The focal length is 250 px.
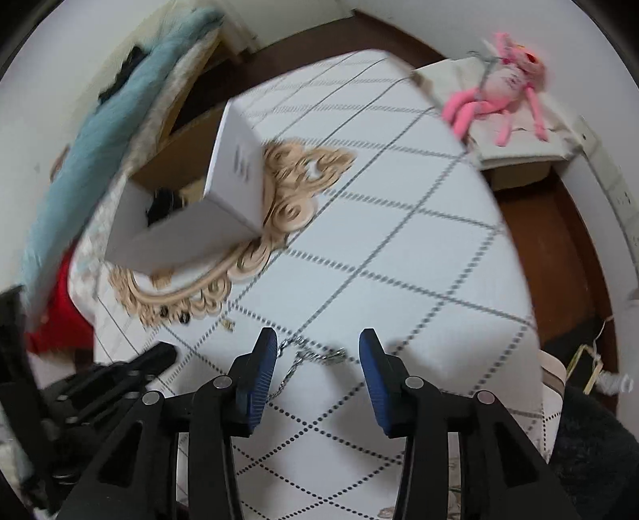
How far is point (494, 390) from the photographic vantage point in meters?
0.110

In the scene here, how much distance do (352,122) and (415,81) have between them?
236 mm

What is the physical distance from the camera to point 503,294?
5.01 inches

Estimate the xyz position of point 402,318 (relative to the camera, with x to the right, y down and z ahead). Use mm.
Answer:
(53, 36, 148)

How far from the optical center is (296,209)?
8.00 inches

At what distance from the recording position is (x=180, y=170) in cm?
25.0

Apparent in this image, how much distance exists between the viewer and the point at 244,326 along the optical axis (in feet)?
0.605

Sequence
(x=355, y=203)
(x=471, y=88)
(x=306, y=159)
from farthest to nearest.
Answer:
(x=471, y=88) → (x=306, y=159) → (x=355, y=203)

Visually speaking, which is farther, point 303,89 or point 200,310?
point 303,89

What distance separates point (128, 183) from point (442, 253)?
0.345 m

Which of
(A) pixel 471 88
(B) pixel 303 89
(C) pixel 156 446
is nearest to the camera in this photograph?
(C) pixel 156 446

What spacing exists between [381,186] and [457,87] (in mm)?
616

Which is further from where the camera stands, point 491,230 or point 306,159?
point 306,159

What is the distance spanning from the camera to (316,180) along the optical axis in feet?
0.677

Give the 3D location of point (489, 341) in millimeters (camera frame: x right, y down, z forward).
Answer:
(106, 49, 122)

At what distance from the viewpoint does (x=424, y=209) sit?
0.542 ft

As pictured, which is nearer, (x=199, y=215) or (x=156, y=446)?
(x=156, y=446)

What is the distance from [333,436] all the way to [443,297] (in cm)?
11.7

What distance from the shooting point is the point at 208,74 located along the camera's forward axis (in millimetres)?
1585

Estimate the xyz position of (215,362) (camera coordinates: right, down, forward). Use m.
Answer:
(-0.088, 0.085, 0.183)

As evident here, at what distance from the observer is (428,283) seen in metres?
0.149

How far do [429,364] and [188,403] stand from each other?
13.2 cm

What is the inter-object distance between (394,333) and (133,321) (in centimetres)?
29.9
